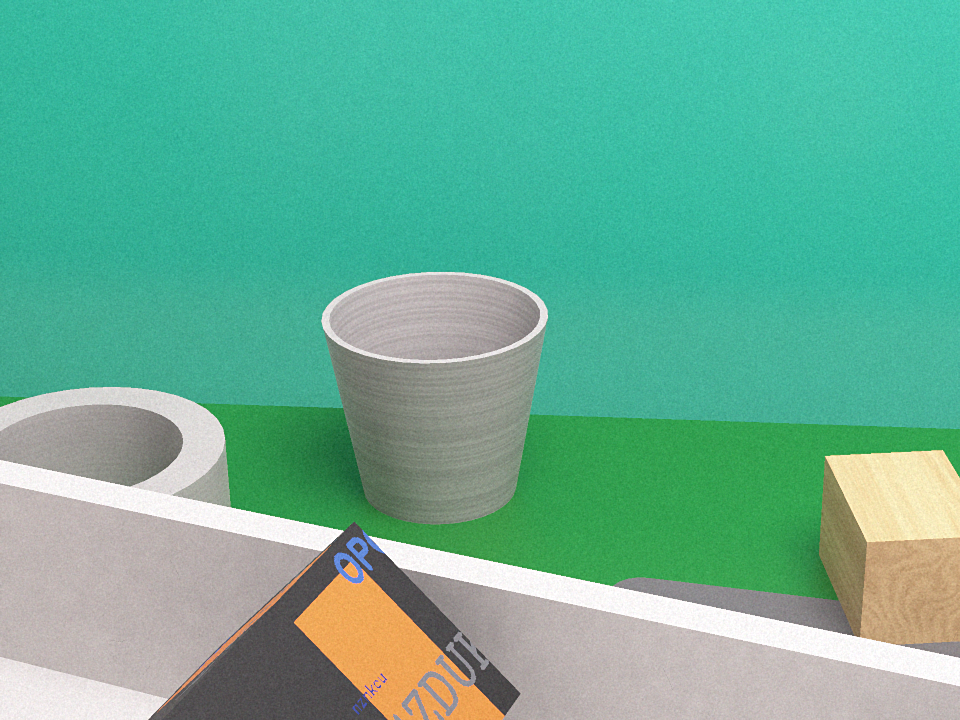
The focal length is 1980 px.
Q: Next: the cup @ (437, 410) or the spot at pixel (748, 687), which is closer to the camera?
A: spot at pixel (748, 687)
Q: Find the depth of the block @ (894, 544). (in centimetres)
A: 68.3
Q: Can you estimate how far the cup @ (437, 410) is from the block @ (894, 544)? (in centimetres)
A: 18.0
Q: Straight-line distance, the spot at pixel (748, 687) to the spot at pixel (506, 492)? (in centimetres)
A: 23.3
Q: If you stretched a string from the spot at pixel (883, 101) straight to the spot at pixel (272, 655), how long would it be? (in centimetres)
A: 48.5
Q: Which one is more in the foreground, the spot at pixel (506, 492) or the spot at pixel (156, 687)?
A: spot at pixel (156, 687)
